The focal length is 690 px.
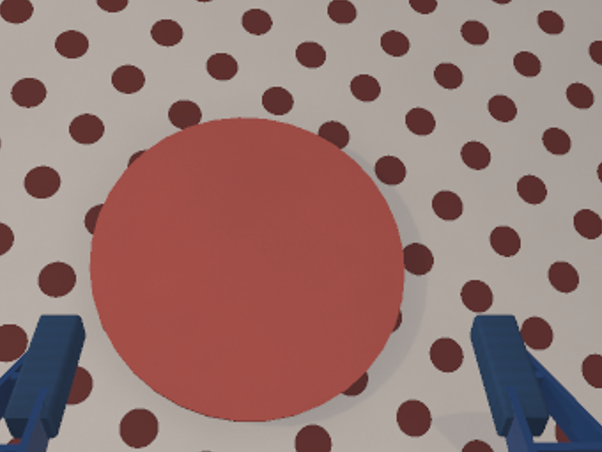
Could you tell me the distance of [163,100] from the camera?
21.9cm

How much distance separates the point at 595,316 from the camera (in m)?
0.22

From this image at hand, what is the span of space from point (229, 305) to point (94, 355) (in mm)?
40

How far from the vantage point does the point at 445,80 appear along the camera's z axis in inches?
9.39

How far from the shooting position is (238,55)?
0.751ft

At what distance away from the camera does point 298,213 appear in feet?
0.69

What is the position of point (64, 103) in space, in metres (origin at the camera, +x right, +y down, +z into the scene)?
(-0.073, -0.038, 0.214)

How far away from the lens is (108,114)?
215mm

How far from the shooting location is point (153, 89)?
0.22 m

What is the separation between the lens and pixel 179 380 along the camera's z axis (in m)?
0.19

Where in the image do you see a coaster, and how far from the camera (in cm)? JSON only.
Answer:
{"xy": [246, 270], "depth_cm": 20.1}

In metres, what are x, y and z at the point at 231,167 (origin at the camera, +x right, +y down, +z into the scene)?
(-0.021, -0.018, 0.211)
